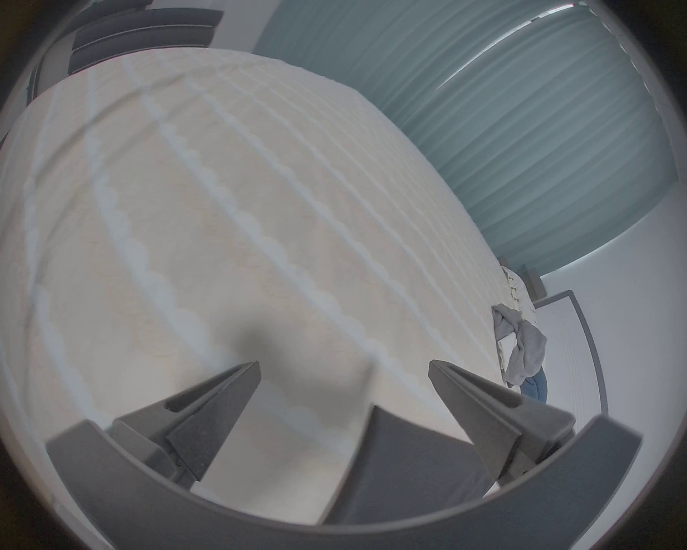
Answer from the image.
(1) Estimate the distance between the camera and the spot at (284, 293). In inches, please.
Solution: 4.9 in
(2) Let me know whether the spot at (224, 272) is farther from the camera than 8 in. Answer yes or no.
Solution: No
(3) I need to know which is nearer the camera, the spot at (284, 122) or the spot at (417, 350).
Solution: The spot at (417, 350)
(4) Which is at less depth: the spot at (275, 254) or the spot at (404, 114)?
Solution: The spot at (275, 254)
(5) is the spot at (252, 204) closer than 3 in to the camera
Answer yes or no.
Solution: No
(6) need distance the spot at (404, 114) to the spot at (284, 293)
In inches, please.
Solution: 58.0 in
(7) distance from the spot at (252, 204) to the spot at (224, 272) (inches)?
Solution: 2.5 in
